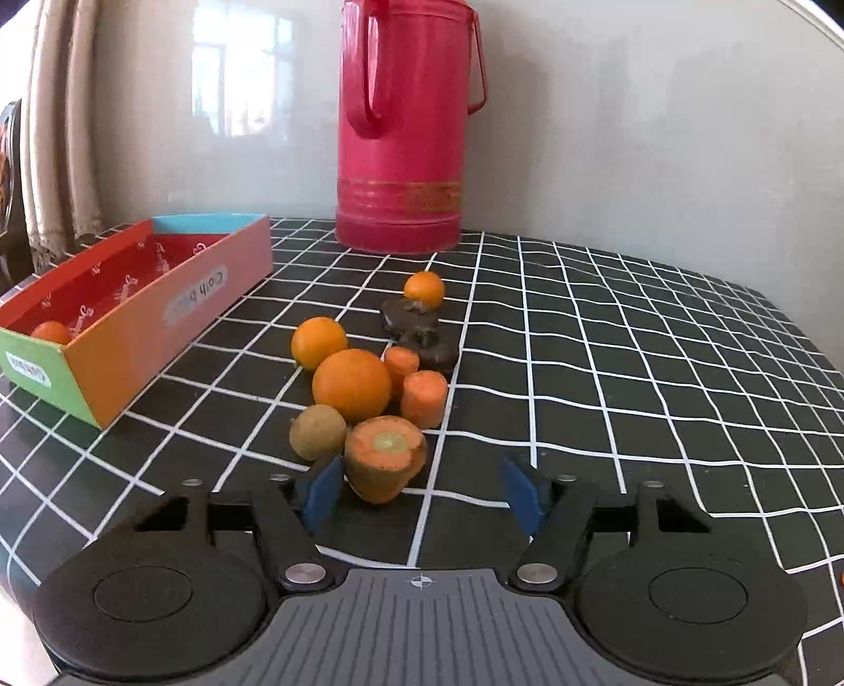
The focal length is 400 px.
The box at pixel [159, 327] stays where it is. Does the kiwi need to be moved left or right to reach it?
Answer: Left.
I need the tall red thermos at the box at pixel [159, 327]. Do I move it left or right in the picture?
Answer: Left.
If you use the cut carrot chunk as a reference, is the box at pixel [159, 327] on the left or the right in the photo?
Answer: Left.
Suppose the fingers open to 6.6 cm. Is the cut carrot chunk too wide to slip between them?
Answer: Nope.
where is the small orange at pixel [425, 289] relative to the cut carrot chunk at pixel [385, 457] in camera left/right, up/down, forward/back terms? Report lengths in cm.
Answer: Right by 1.8 cm, up by 9.2 cm, forward by 13.3 cm.
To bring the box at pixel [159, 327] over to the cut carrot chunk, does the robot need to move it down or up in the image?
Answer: Down.
